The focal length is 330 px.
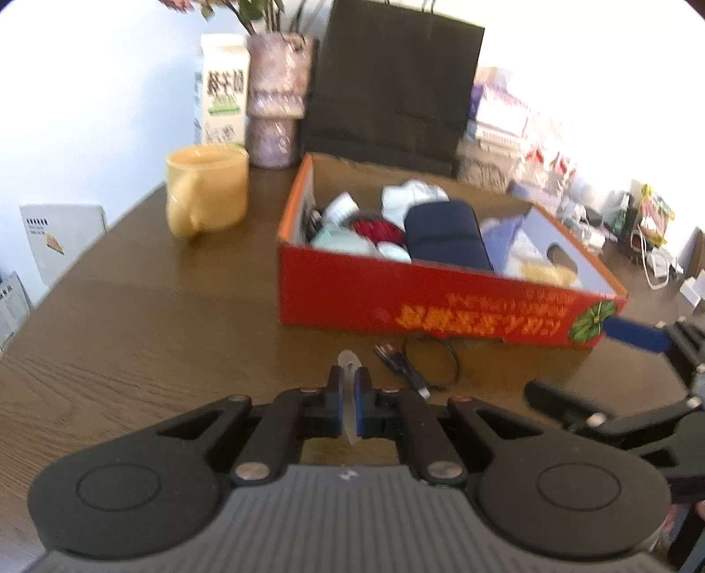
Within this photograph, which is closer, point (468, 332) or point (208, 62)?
point (468, 332)

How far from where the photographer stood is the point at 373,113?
1.583ft

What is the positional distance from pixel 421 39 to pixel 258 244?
1.369 ft

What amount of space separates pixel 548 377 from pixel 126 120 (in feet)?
2.942

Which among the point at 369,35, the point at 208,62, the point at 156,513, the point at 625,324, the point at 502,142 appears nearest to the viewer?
the point at 156,513

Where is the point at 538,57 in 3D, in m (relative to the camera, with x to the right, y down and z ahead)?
(0.396, -0.498, 0.469)

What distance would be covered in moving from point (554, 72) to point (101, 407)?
880 mm

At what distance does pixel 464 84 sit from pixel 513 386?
0.466 meters

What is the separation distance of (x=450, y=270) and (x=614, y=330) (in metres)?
0.140

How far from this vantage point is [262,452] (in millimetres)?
64

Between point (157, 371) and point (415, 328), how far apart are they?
0.190m

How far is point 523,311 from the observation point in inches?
9.45

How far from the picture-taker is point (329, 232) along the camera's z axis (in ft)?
0.830

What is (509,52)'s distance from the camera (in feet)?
1.553

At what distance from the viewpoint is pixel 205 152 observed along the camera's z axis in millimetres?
348

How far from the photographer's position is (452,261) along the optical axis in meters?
0.263

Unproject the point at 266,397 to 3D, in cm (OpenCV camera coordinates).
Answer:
(-5.2, 6.5, 19.4)

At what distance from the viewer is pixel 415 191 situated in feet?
1.292

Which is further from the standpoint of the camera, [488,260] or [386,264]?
[488,260]

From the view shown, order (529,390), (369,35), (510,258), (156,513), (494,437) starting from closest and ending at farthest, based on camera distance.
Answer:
(156,513) → (494,437) → (529,390) → (510,258) → (369,35)

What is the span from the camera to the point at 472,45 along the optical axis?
0.389 metres

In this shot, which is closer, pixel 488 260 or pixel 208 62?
pixel 488 260

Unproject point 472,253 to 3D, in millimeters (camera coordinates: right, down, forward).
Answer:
(104, -35, 265)
